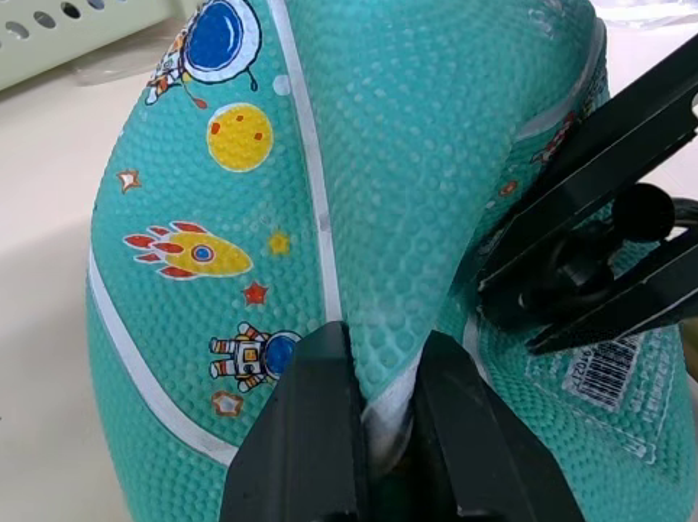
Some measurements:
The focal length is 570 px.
<question>Camera distance of the spot at <682, 472>? Measure in mm. Digits only.</question>
<answer>127</answer>
<question>From the viewpoint of this shot, is the spot at <120, 12> under 200 millimeters away? (yes/no)</question>
<answer>No</answer>
<question>From the camera's viewpoint, is the spot at <375, 341> closer in than the spot at <694, 253>? (yes/no)</question>
<answer>Yes</answer>
<question>How far is it from the spot at <232, 284> over to the spot at <694, 253>? Measure in mm. Digits only.</question>
<answer>92</answer>
<question>Find the depth of the spot at <212, 308>. Measure in mm. Digits only.</question>
<answer>106</answer>
<question>Tell me the distance between the camera and the spot at <232, 284>. Measure in mm. Digits only.</question>
<answer>106</answer>
<question>Estimate the camera's range to the spot at <210, 308>. Measure in mm. Digits only.</question>
<answer>106</answer>
